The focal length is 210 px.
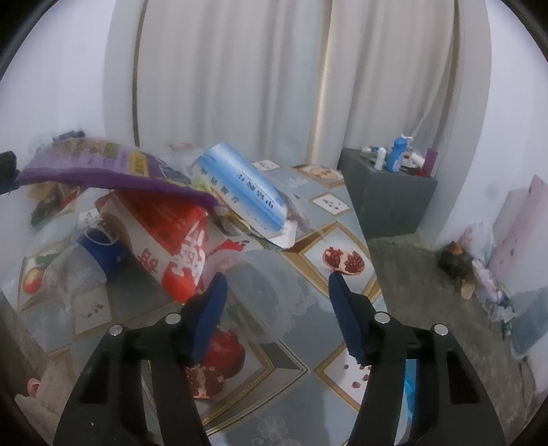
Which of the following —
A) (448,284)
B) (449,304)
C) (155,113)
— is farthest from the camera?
(155,113)

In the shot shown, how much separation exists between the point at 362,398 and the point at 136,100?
162.1cm

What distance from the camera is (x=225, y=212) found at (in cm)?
21.6

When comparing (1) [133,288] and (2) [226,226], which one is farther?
(2) [226,226]

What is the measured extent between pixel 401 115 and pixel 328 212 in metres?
1.144

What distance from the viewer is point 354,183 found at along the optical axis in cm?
104.4

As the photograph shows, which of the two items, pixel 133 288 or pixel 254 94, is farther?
pixel 254 94

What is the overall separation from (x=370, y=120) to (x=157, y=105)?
1.294 metres

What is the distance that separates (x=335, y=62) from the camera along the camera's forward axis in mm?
799

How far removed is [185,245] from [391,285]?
0.971 metres

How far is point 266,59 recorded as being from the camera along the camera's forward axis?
0.882 metres

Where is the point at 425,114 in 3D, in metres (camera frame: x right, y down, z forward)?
(0.968, -0.743, 0.989)

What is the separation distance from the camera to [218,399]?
0.393ft

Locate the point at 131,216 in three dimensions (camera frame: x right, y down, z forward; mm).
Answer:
(-138, -10, 164)

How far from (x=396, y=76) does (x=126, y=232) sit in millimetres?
1403

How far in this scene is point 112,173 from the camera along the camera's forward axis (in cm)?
11.3

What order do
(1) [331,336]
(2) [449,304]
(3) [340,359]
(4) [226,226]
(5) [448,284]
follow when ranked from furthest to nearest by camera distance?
(5) [448,284]
(2) [449,304]
(4) [226,226]
(1) [331,336]
(3) [340,359]

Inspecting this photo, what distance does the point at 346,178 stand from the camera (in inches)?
43.86

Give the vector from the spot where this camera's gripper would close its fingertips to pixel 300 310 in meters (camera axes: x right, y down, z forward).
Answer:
(0.021, 0.049, 0.075)

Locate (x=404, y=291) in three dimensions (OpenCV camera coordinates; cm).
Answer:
(59.7, 30.4, 84.5)

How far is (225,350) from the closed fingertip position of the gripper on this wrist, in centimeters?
8.8

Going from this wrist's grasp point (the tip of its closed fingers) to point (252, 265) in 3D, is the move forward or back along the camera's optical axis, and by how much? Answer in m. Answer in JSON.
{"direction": "forward", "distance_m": 0.022}

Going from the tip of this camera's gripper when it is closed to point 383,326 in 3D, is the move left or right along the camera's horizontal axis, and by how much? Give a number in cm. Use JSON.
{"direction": "right", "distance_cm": 3.9}

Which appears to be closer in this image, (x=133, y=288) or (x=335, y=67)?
(x=133, y=288)

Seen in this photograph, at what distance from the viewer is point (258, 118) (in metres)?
1.084

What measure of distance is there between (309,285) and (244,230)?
10.3 cm

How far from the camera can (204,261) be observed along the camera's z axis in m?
0.174
